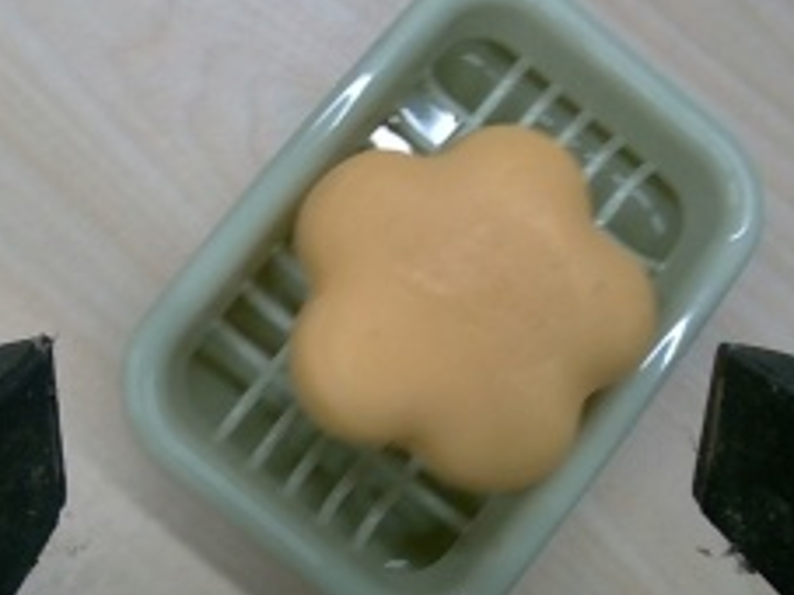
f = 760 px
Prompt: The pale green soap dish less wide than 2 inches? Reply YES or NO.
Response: NO

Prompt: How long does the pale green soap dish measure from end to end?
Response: close to 4.7 inches

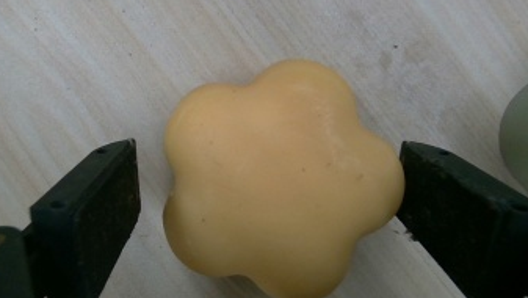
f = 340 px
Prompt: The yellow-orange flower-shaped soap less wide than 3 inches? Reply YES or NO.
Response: YES

